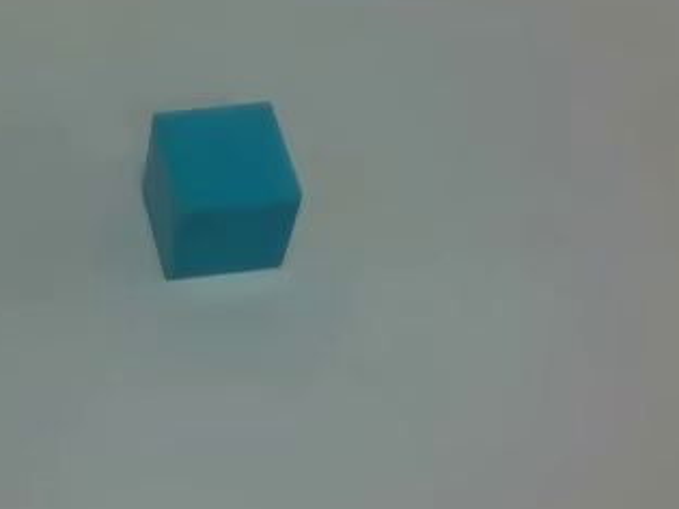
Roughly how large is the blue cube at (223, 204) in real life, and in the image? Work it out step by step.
Actual size ≈ 4.9 cm
Endpoints: (213, 109), (230, 272)
Size in pixels = √((230 − 213)² + (272 − 109)²) = 164 px
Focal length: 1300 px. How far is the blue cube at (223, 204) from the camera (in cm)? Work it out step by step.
Depth = focal length × actual size / size in pixels = 1300 × 4.9 / 164 = 38.8 cm
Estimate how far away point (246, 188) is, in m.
0.37
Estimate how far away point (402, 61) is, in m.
0.46
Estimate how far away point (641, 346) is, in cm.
40.0
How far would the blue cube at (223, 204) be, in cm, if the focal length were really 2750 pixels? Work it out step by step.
Depth = focal length × actual size / size in pixels = 2750 × 4.9 / 164 = 82.2 cm
